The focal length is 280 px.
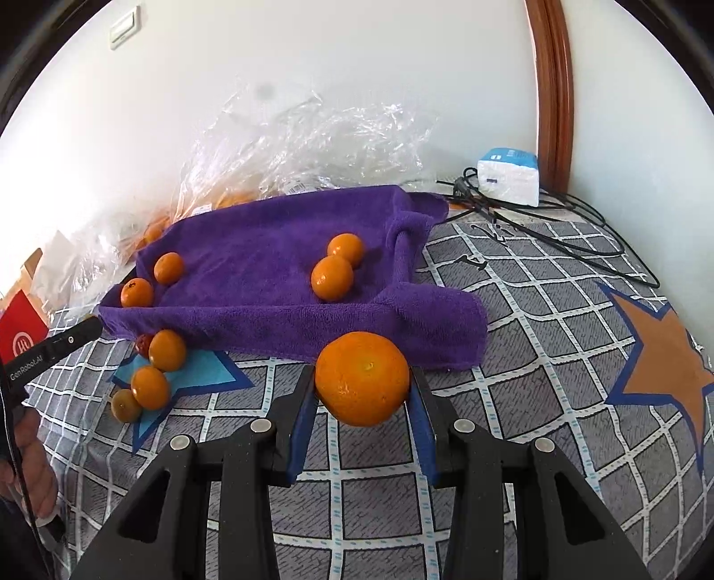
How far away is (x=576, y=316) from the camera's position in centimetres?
16.2

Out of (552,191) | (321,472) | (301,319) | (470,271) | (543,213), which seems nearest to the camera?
(321,472)

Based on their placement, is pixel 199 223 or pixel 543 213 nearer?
pixel 543 213

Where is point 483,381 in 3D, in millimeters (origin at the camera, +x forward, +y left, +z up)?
(142, -69, -44)

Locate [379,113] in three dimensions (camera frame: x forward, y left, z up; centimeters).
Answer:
(30.1, -2.2, 25.0)

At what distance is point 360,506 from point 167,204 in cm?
60.6

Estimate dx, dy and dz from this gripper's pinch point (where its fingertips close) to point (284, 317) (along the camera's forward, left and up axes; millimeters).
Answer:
(31, 48, 28)

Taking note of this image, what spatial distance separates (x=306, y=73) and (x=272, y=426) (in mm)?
489

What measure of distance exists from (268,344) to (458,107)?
18.82 inches

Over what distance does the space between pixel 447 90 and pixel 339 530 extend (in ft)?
1.831

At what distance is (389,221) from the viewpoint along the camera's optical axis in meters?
0.251

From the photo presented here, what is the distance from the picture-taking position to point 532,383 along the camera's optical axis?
0.130 metres

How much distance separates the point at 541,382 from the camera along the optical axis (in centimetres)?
12.7

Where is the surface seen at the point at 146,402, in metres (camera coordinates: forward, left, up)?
(0.139, 0.152, -0.069)

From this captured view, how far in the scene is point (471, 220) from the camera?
297mm

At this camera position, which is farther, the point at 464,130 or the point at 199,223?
the point at 464,130

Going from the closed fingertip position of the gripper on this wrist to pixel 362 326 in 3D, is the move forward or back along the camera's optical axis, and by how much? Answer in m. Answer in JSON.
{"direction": "forward", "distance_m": 0.023}

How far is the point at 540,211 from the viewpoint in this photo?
12.04 inches

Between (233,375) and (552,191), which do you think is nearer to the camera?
(233,375)

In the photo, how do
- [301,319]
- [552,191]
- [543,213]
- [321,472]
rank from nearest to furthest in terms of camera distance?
[321,472], [301,319], [543,213], [552,191]

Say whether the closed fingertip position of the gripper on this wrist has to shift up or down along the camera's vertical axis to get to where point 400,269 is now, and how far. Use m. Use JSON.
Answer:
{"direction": "up", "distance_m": 0.059}

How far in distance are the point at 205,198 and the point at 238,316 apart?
13.15 inches

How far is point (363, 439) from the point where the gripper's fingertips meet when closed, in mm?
34

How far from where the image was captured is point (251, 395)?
0.161m

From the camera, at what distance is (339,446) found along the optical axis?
130mm

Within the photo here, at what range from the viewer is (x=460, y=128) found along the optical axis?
39.4cm

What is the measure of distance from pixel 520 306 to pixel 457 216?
162 mm
